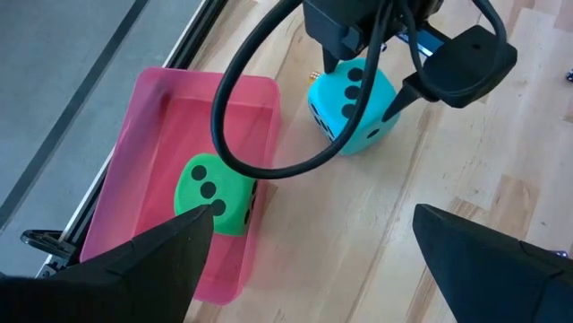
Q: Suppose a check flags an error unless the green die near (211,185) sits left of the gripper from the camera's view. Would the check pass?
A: yes
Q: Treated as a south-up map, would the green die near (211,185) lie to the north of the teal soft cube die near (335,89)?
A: yes
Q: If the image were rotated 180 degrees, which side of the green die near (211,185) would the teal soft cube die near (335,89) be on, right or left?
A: left
